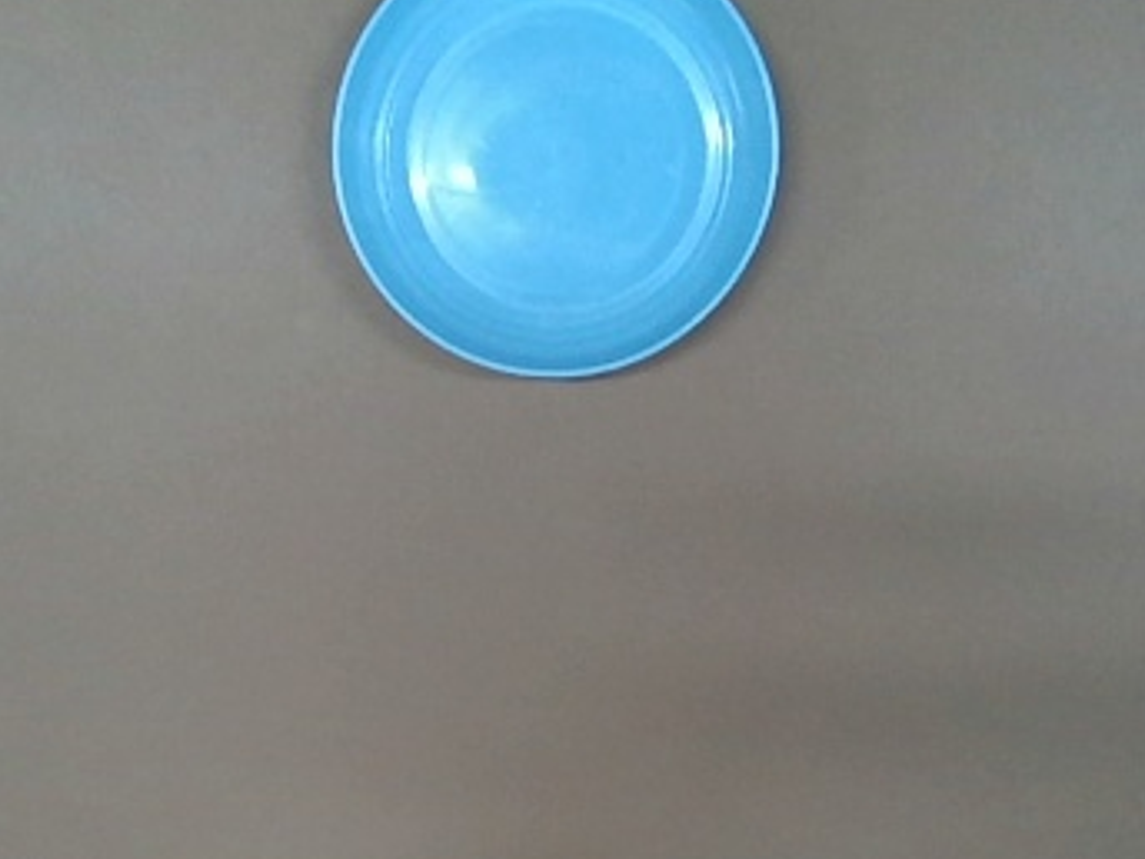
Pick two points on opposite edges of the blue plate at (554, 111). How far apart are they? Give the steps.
Actual span ≈ 19.8 cm
Edges: (334, 146), (777, 146)
Span in the image = 777 − 334 = 443 px
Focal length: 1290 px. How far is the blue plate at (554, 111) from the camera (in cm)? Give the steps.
Distance from the camera = focal length × actual span ÷ span in the image = 1290 × 19.8 ÷ 443 = 57.7 cm
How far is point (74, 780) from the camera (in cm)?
65.7
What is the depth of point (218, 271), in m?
0.611
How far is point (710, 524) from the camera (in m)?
0.629
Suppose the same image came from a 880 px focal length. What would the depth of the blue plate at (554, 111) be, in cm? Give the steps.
Distance from the camera = focal length × actual span ÷ span in the image = 880 × 19.8 ÷ 443 = 39.3 cm
